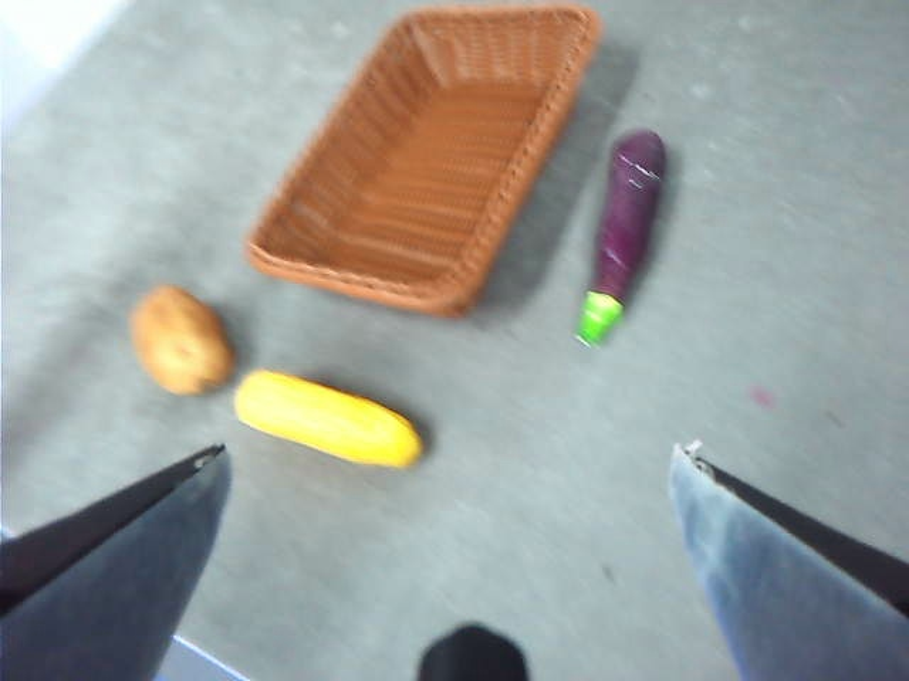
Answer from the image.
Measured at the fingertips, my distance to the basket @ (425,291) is two hundred seventy millimetres.
